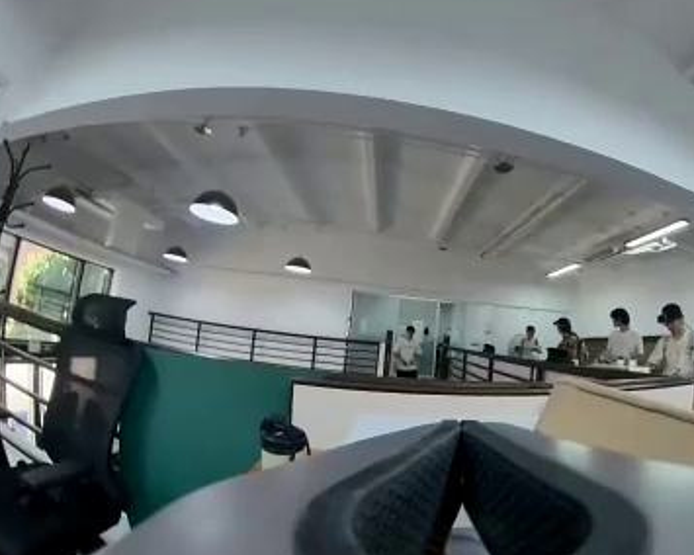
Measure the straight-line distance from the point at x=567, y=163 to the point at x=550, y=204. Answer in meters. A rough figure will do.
2.7 meters

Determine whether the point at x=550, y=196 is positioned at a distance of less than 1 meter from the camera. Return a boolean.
false

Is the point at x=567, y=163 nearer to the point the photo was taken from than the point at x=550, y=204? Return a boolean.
true

